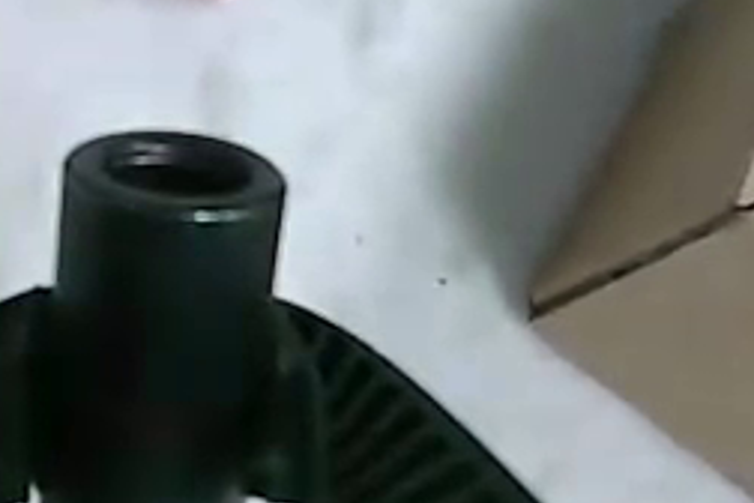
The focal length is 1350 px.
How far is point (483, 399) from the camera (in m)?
0.196
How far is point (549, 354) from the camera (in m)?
0.201
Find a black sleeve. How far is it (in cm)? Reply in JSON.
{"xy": [154, 357], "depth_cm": 11.5}
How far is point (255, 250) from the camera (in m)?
0.115
